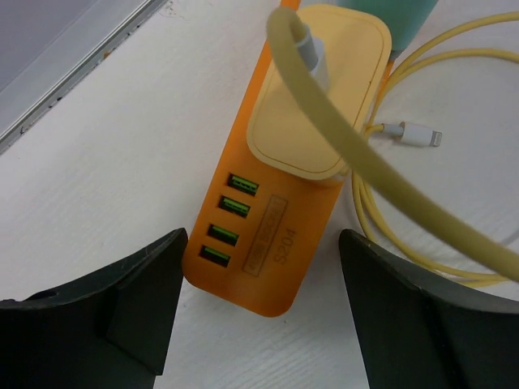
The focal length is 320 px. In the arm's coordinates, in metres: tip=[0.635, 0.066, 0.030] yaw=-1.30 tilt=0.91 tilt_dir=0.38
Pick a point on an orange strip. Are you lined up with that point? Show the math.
Orange strip: pixel (284, 203)
Going straight down, the gripper lands at: (263, 237)
Gap right in the image ≈ 0.012 m
Gap up in the image ≈ 0.015 m
Image right, in the arm's axes = (cos(yaw), sin(yaw)) = (cos(-1.30), sin(-1.30)) = (0.267, -0.964)
Image up, in the arm's axes = (-sin(yaw), cos(yaw)) = (0.964, 0.267)
Move = gap right × image right + gap up × image up = 0.012 × (0.267, -0.964) + 0.015 × (0.964, 0.267) = (0.018, -0.008) m
New position = tip + move = (0.635, 0.066) + (0.018, -0.008) = (0.653, 0.058) m
Length of the move = √(0.018² + (-0.008)²) = 0.01970 m
Lined up (within 0.02 m)? 0.01970 < 0.02, so yes
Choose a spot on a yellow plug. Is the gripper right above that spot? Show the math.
Yellow plug: pixel (284, 130)
Going straight down, the gripper lands at: (263, 237)
Gap right in the image ≈ 0.015 m
Gap up in the image ≈ 0.034 m
Image right, in the arm's axes = (cos(yaw), sin(yaw)) = (cos(-1.30), sin(-1.30)) = (0.267, -0.964)
Image up, in the arm's axes = (-sin(yaw), cos(yaw)) = (0.964, 0.267)
Move = gap right × image right + gap up × image up = 0.015 × (0.267, -0.964) + 0.034 × (0.964, 0.267) = (0.037, -0.005) m
New position = tip + move = (0.635, 0.066) + (0.037, -0.005) = (0.672, 0.061) m
Length of the move = √(0.037² + (-0.005)²) = 0.037 m
Lined up (within 0.02 m)? 0.037 ≥ 0.02, so no
